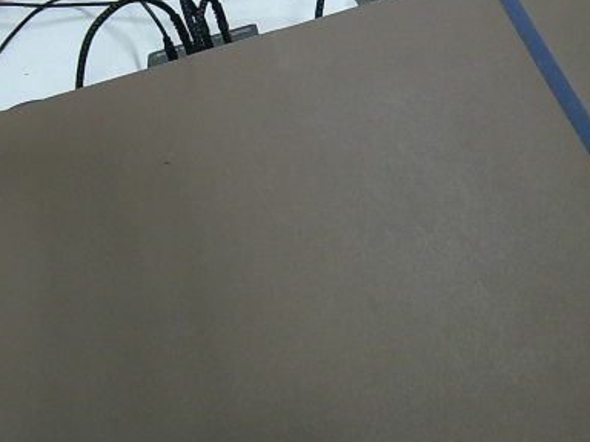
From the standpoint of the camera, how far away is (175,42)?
58.3 centimetres

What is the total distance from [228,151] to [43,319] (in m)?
0.13

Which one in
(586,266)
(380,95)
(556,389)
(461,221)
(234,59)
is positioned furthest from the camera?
(234,59)

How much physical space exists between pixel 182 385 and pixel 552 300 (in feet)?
0.56

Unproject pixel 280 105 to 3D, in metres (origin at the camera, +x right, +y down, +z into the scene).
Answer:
(-0.008, -0.067, 0.407)

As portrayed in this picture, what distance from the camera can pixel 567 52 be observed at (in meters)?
0.39

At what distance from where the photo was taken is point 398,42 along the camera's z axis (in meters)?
0.42

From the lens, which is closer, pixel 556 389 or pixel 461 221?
pixel 556 389

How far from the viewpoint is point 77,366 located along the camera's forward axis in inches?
13.42

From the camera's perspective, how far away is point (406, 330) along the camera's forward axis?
12.82 inches

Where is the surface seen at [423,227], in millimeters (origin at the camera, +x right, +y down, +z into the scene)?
(62, 3, 351)

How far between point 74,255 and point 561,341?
24.1cm

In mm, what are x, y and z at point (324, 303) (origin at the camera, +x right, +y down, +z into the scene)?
(14, 39, 338)

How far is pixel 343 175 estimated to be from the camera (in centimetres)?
37.5

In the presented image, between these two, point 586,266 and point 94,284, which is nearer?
point 586,266

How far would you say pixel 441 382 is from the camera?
0.31m

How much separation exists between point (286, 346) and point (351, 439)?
5.1 centimetres

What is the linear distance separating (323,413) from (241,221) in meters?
0.11

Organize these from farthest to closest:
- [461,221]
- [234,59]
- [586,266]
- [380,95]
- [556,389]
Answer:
[234,59]
[380,95]
[461,221]
[586,266]
[556,389]

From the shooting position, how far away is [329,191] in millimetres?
371

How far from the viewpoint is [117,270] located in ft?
1.20

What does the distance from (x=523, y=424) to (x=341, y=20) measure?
10.04 inches

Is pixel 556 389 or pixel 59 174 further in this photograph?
pixel 59 174
